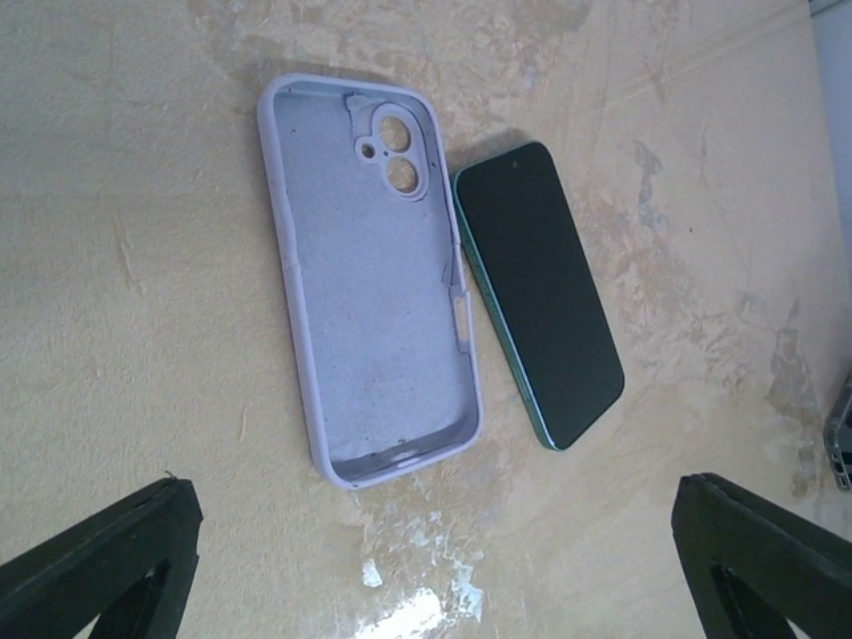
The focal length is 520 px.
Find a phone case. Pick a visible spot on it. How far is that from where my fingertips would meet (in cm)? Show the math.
Where the fingertips would meet: at (434, 505), depth: about 9.5 cm
Phone case: at (370, 256), depth: about 20.6 cm
Ahead = object depth - fingertip depth = 20.6 - 9.5 = 11.1 cm
Right of the fingertips: about -2.4 cm
Down from the fingertips: about -5.9 cm
Distance = sqrt(ahead^2 + right^2 + down^2) = sqrt(11.1^2 + (-2.4)^2 + (-5.9)^2) = 12.8 cm
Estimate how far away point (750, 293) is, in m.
0.41
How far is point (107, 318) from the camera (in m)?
0.15
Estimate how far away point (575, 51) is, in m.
0.30
